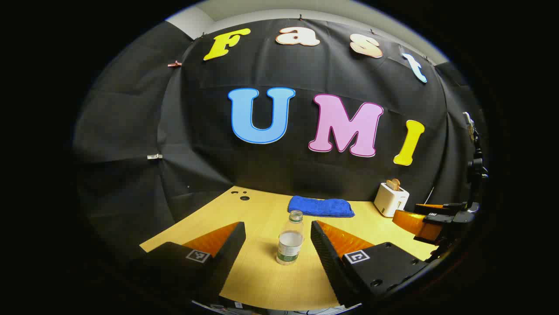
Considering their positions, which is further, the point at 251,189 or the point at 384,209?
the point at 251,189

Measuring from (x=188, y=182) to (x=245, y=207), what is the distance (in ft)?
1.364

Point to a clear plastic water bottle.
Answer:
(290, 238)

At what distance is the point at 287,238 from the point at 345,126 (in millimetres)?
551

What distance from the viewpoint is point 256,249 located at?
36.7cm

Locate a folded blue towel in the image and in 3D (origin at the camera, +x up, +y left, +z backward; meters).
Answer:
(321, 206), at (-0.262, -0.206, -0.635)

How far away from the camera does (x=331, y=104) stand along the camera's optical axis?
54.8 cm

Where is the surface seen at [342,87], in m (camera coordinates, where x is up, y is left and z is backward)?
(0.386, -0.293, -0.524)

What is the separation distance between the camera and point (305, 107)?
584mm

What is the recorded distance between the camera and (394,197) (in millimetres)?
499

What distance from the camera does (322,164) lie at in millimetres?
651

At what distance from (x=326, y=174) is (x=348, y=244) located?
60.4cm

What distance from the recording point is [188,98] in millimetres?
634

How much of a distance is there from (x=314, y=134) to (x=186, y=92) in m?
0.805

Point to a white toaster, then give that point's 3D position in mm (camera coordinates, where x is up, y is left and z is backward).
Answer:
(390, 199), at (-226, -566, -518)

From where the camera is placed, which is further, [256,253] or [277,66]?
[277,66]

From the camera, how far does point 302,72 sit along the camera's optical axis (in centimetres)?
53.8

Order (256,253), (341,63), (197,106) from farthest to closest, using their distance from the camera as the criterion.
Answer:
1. (197,106)
2. (341,63)
3. (256,253)

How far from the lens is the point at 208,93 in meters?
0.616

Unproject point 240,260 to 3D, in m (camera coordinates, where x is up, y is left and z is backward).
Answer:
(-0.342, 0.117, -0.307)
